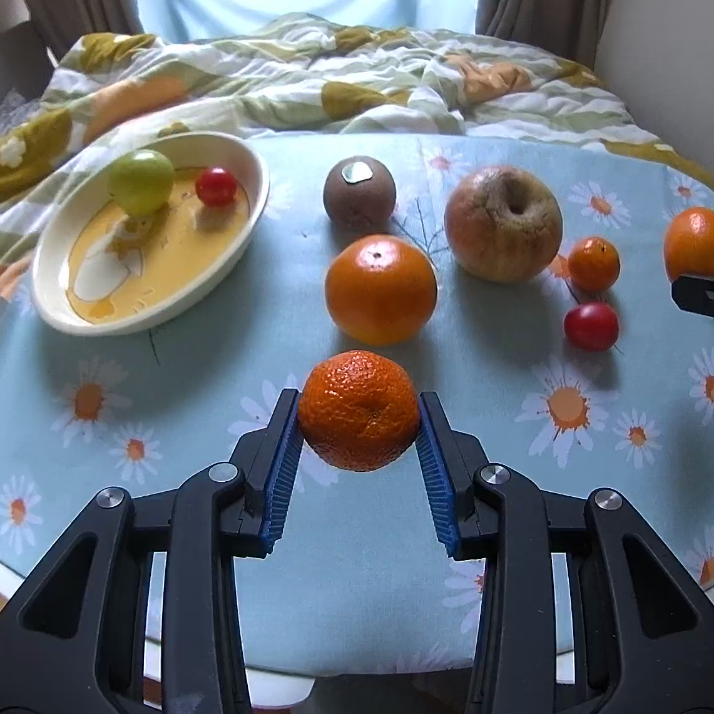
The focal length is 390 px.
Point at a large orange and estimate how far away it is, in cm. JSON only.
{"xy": [357, 412], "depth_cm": 9.9}
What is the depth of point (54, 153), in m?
0.608
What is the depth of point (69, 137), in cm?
61.5
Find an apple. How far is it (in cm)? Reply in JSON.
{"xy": [504, 218], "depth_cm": 19.2}
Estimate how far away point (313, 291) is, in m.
0.236
